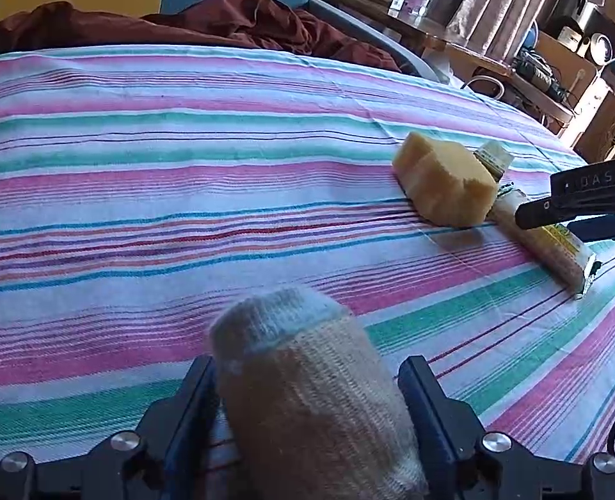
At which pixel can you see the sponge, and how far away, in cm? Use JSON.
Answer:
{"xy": [442, 185], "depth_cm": 22.6}

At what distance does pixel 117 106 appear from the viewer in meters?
0.225

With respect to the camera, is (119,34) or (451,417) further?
(119,34)

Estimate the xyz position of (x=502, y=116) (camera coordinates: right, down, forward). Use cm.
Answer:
(31.2, -21.6, 55.0)

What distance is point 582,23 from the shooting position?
62.93 inches

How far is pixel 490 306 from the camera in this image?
0.198 m

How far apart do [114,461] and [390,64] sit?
0.701 m

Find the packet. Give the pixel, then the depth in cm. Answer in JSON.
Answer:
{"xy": [544, 241], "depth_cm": 25.0}

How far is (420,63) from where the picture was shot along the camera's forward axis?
676 millimetres

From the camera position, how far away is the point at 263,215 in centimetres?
19.2

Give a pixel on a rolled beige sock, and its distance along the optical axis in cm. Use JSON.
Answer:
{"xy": [314, 410], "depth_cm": 8.4}

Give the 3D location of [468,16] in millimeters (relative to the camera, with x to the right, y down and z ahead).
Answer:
(656, -958, 1304)

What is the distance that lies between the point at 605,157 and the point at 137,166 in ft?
9.171

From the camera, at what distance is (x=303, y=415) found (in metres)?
0.084

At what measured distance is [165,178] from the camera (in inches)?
7.45

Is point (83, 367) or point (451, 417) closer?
point (451, 417)

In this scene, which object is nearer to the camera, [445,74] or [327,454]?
[327,454]

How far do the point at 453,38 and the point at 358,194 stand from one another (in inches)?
45.77

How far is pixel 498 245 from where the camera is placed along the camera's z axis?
250mm

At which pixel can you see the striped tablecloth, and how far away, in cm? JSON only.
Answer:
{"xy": [85, 199], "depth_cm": 16.0}

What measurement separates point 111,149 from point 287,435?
179 millimetres
